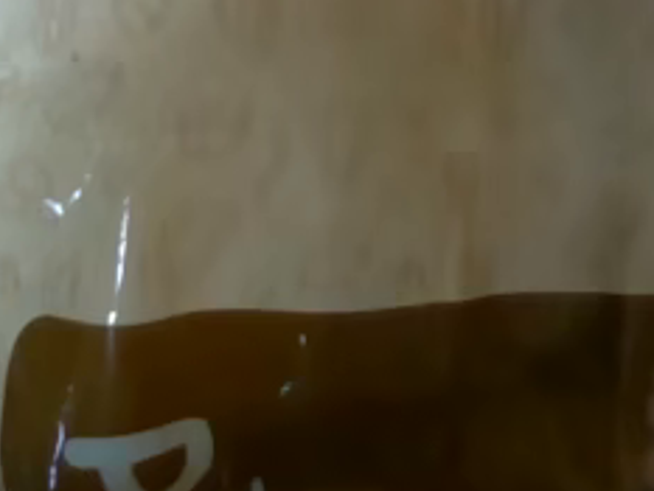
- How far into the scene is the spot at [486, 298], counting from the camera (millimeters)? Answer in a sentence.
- From the lens, the spot at [486, 298] is about 87mm away.
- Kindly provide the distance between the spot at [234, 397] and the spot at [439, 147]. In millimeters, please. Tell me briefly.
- Straight-line distance, the spot at [234, 397] to the spot at [439, 147]: 30mm.
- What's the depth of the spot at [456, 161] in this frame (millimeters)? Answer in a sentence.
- From the look of it, the spot at [456, 161] is 85mm from the camera.
